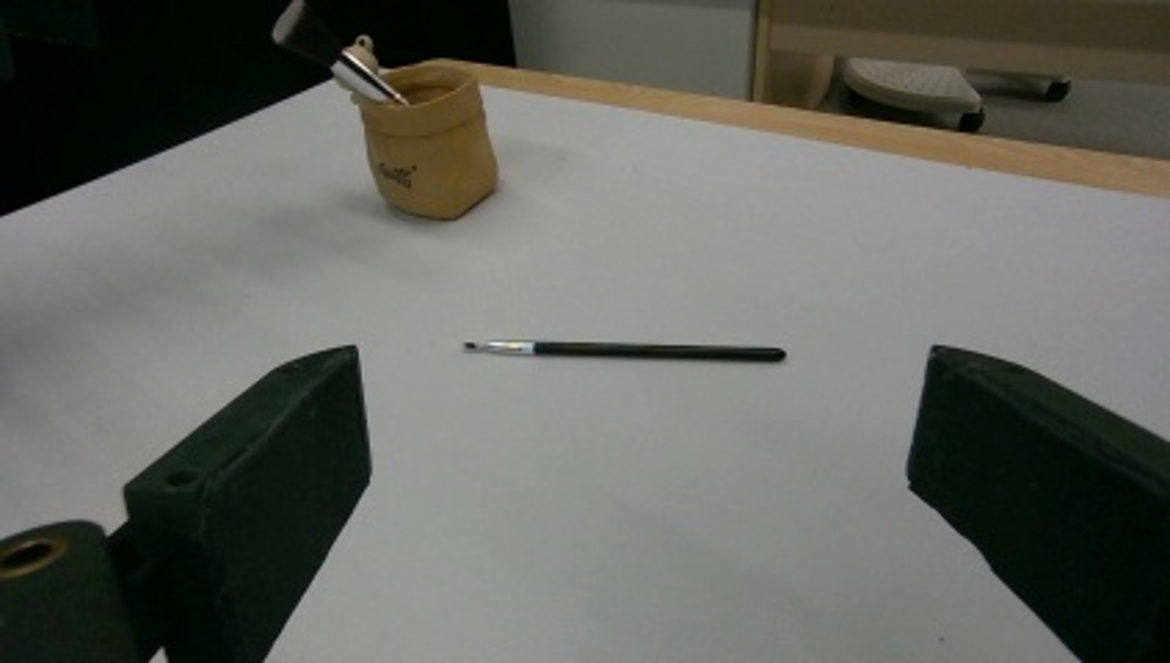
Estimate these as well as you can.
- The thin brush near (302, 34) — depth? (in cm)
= 31.0
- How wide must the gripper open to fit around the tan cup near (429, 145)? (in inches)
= 3.0
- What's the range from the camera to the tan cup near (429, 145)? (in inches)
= 14.1
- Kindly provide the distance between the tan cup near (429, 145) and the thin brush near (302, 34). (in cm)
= 8.4
